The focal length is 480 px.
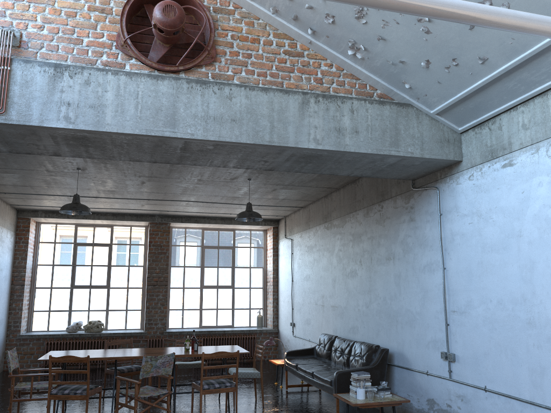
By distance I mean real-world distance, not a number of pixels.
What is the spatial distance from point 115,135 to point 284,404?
5.35 m

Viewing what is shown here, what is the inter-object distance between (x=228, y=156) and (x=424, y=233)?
9.61 feet

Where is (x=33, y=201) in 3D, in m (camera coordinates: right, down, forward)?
(-5.55, -0.12, 10.92)

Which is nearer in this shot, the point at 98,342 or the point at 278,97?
the point at 278,97

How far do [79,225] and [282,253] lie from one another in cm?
563

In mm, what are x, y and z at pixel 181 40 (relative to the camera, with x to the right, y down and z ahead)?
(-1062, -1873, 5365)

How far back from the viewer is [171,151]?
544 centimetres

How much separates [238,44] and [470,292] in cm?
394

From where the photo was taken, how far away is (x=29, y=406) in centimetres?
780

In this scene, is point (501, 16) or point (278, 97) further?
point (278, 97)

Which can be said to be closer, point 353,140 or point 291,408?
point 353,140

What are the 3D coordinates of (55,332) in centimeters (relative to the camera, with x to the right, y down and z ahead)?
(-571, 325, 1235)

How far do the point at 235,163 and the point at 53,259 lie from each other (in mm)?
8952

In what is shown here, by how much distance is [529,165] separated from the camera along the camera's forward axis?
4.83 metres

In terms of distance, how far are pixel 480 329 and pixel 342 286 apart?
12.9 ft

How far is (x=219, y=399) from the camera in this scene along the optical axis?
832 cm

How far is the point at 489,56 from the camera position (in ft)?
15.1

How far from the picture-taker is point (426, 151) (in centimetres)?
573

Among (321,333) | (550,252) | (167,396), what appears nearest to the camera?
(550,252)

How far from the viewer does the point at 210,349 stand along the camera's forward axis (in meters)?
7.97

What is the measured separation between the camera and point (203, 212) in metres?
12.4

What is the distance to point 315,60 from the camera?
5652mm

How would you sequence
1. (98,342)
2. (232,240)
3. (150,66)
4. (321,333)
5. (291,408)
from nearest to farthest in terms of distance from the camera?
(150,66) → (291,408) → (321,333) → (98,342) → (232,240)
